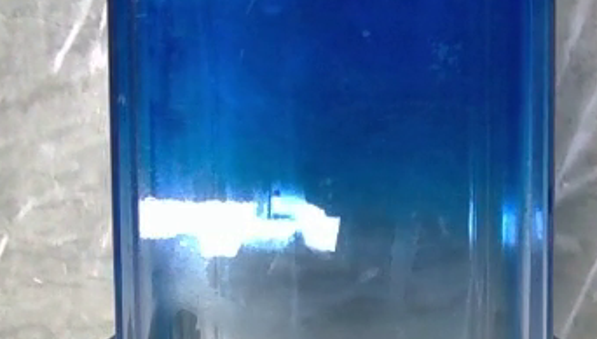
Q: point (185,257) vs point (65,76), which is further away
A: Farther: point (65,76)
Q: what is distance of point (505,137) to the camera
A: I'd estimate 3.8 inches.
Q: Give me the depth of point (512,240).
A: About 3.8 inches from the camera.
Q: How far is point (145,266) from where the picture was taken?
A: 4.0 inches or so.
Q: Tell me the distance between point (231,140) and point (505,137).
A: It comes to 1.4 inches.
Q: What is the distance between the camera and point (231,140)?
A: That's 3.9 inches.
